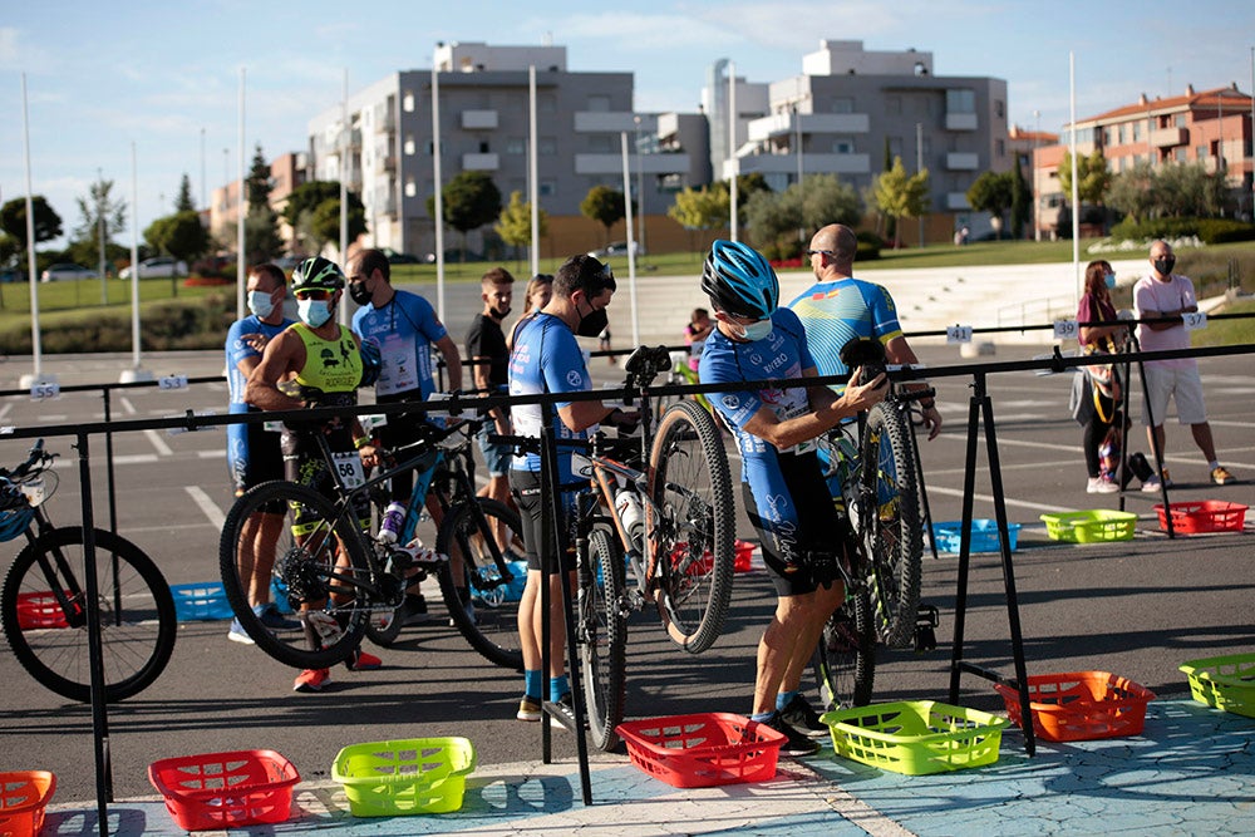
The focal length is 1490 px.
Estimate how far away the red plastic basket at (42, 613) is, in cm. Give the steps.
Edges: (16, 615), (66, 615)
Physical size ~ 25.7 cm
Size in pixels = 66 - 16 = 50 px
Depth = focal length * physical size / size in pixels = 1490 * 25.7 / 50 = 765.9 cm
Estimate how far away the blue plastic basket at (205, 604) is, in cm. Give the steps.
Edges: (174, 604), (228, 600)
Physical size ~ 32.9 cm
Size in pixels = sqrt((228 - 174)**2 + (604 - 600)**2) = 54 px
Depth = focal length * physical size / size in pixels = 1490 * 32.9 / 54 = 907.8 cm
